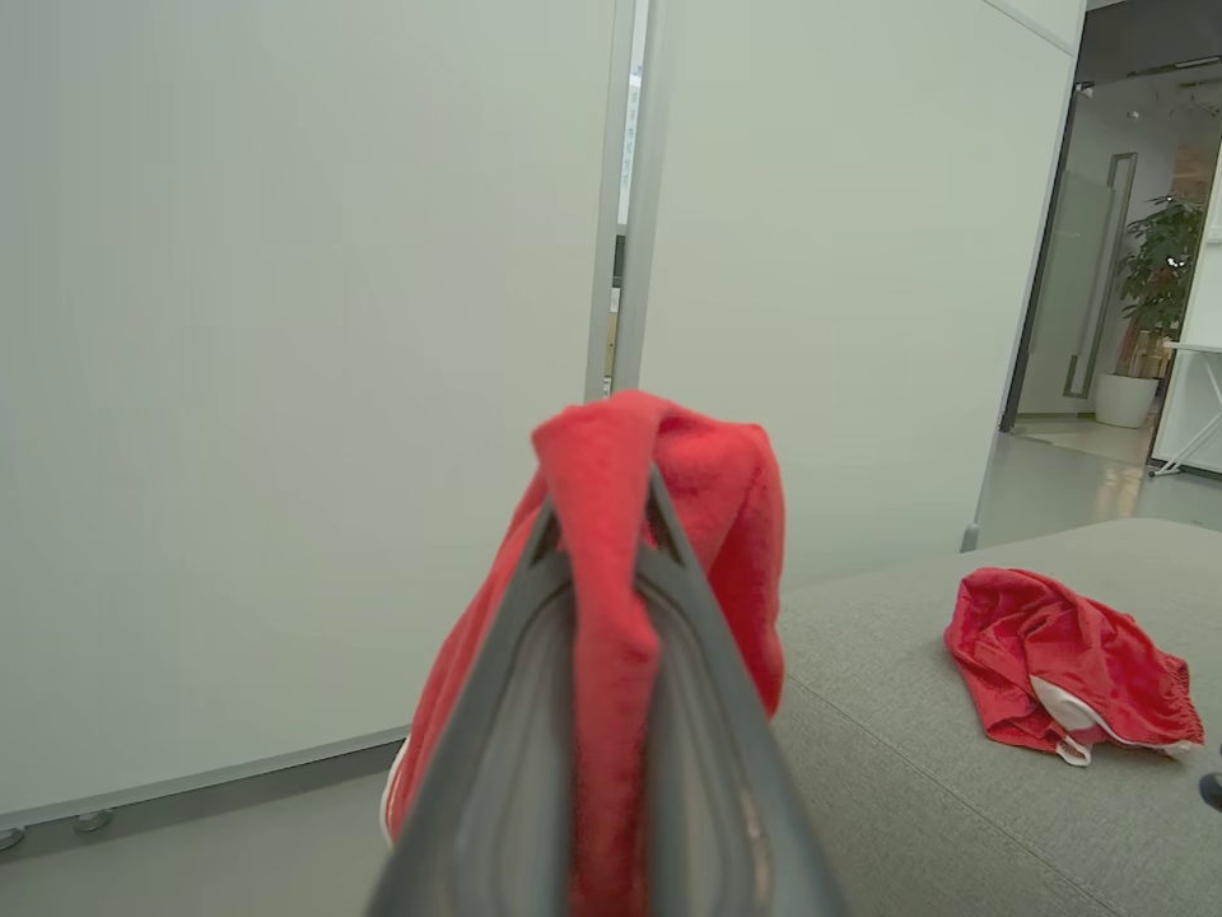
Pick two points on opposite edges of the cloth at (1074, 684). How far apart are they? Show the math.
Physical size ≈ 12.0 cm
Endpoints: (1054, 750), (1099, 603)
Size in pixels = √((1099 - 1054)² + (750 - 603)²) = 154 px
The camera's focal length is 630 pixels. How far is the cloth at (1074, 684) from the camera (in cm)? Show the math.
Depth = focal length · physical size / size in pixels = 630 · 12.0 / 154 = 49.1 cm
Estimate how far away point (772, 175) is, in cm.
90.7
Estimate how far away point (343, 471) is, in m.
0.71
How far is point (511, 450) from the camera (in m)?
0.81
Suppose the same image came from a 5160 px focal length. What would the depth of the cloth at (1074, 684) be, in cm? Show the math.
Depth = focal length · physical size / size in pixels = 5160 · 12.0 / 154 = 402.1 cm
